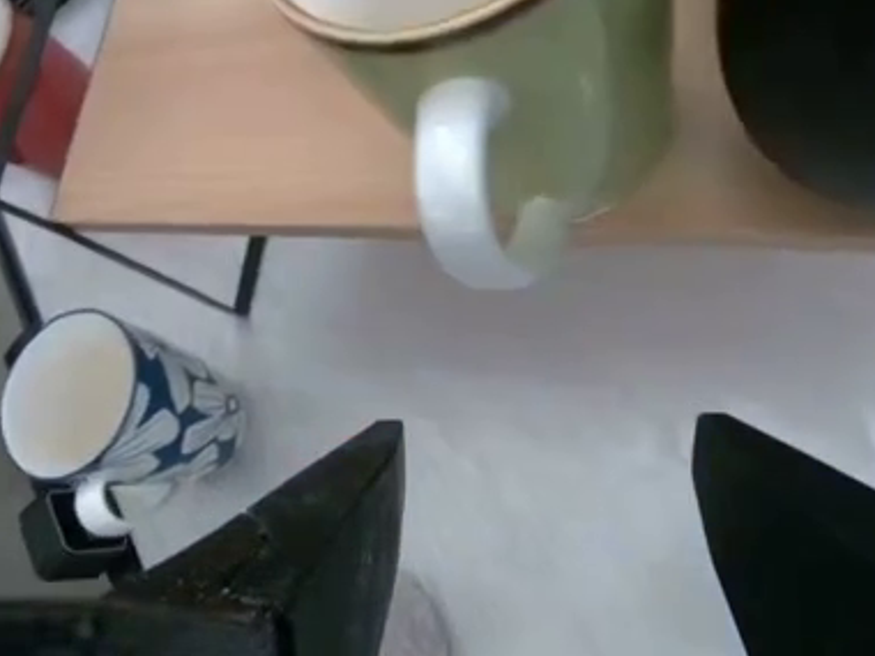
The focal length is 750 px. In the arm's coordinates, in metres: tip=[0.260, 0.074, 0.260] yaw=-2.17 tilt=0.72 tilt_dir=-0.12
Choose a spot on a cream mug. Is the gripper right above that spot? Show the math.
Cream mug: pixel (491, 17)
Where the gripper would land: (709, 500)
Offset right in the picture ≈ -0.010 m
Offset up in the picture ≈ 0.080 m
Picture right, in the arm's axes = (cos(yaw), sin(yaw)) = (cos(-2.17), sin(-2.17)) = (-0.564, -0.826)
Picture up, in the arm's axes = (-sin(yaw), cos(yaw)) = (0.826, -0.564)
Move = offset right × picture right + offset up × picture up = -0.010 × (-0.564, -0.826) + 0.080 × (0.826, -0.564) = (0.072, -0.037) m
Goal = tip + move = (0.260, 0.074) + (0.072, -0.037) = (0.332, 0.037) m
Distance to move = √(0.072² + (-0.037)²) = 0.081 m
Lined up (within 0.02 m)? 0.081 ≥ 0.02, so no
